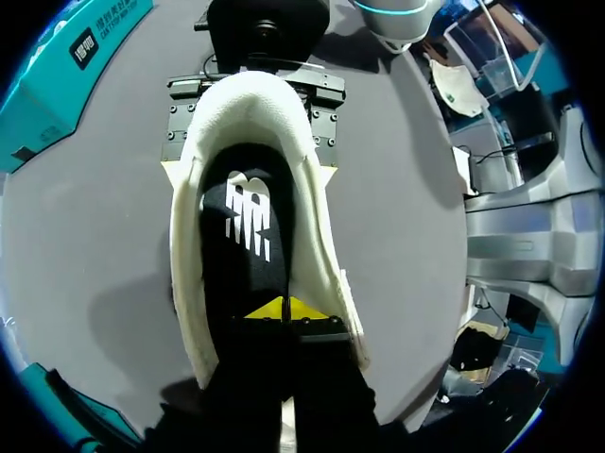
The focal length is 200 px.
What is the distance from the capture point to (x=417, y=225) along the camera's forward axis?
22.7cm

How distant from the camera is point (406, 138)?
0.773 ft

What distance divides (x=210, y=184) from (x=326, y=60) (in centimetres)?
24.8

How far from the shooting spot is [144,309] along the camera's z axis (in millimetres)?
137

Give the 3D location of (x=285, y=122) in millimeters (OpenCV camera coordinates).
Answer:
(-4, -37, 65)

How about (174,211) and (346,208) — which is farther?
(346,208)

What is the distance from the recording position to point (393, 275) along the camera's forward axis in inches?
8.33

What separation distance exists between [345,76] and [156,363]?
1.382 ft

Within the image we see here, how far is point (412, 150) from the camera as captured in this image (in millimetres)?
236

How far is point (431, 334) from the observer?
233 mm

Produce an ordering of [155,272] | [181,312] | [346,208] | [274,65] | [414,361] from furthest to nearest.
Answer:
1. [414,361]
2. [346,208]
3. [155,272]
4. [274,65]
5. [181,312]

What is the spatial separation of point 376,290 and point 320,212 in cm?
16.1

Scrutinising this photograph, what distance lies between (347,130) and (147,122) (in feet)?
0.733

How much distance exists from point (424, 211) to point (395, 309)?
13.6cm

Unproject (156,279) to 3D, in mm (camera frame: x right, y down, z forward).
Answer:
(-126, 49, 144)

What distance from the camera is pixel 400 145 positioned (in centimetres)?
23.0

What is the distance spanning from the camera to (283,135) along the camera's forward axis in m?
0.074

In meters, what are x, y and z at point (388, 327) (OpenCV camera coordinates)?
(0.115, 0.126, 0.207)

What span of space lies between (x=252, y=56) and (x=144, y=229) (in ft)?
0.551

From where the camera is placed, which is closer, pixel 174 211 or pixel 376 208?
pixel 174 211

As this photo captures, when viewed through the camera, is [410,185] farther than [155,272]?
Yes

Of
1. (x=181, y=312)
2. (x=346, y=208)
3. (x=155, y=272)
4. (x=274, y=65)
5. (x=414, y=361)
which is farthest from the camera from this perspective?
(x=414, y=361)

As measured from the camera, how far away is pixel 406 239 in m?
0.220
